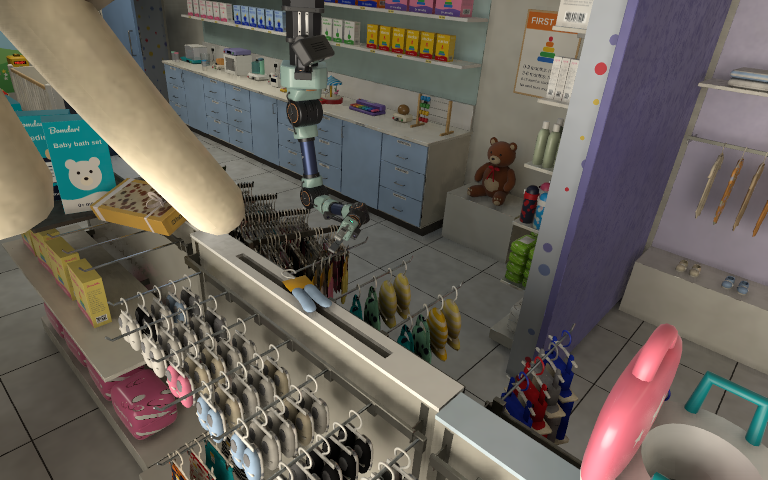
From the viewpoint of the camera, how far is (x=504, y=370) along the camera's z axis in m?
2.85

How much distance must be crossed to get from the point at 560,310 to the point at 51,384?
8.750ft

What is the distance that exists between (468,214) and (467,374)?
1.62 m

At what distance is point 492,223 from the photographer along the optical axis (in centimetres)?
393.2

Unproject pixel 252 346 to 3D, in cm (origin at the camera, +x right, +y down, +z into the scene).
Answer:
(-39.9, 32.3, 148.3)

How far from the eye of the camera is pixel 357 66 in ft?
16.31

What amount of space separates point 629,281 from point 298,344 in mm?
2777

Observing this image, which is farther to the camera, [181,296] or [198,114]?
[198,114]

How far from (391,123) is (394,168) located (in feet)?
1.43

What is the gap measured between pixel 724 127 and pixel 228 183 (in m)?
3.57

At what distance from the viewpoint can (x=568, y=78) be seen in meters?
2.31

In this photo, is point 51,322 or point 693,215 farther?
point 693,215

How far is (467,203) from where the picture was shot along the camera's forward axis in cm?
404.2

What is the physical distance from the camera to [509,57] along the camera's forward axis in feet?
12.64

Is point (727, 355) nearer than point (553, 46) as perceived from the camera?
Yes

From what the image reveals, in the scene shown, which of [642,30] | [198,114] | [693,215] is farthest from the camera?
[198,114]

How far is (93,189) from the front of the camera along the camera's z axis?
1.98m

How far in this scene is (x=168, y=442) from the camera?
216.0cm

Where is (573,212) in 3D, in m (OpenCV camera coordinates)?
(0.853, -0.124, 2.198)

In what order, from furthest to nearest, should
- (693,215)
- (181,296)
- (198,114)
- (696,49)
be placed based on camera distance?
(198,114), (693,215), (696,49), (181,296)

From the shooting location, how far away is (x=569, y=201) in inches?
88.92

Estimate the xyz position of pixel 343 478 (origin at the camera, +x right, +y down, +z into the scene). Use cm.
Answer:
(-9.8, 57.7, 118.2)

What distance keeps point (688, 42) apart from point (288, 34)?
2.02 metres
